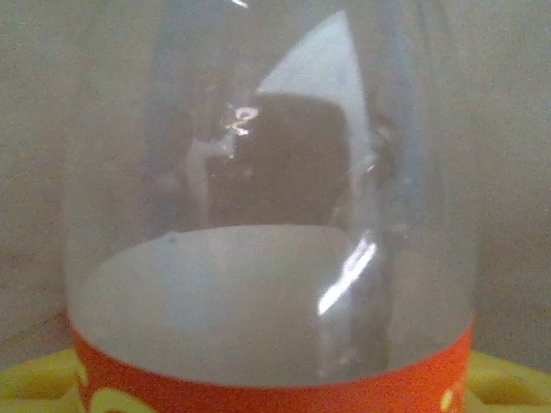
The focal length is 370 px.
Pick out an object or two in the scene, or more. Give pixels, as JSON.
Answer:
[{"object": "orange-labelled bottle", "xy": [267, 270]}]

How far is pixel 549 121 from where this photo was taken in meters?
0.34

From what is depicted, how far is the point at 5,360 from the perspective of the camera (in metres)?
0.16

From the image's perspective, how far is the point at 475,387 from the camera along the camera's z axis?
0.234 feet

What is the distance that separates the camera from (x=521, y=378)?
6.9 centimetres

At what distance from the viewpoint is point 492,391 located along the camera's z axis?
0.233ft
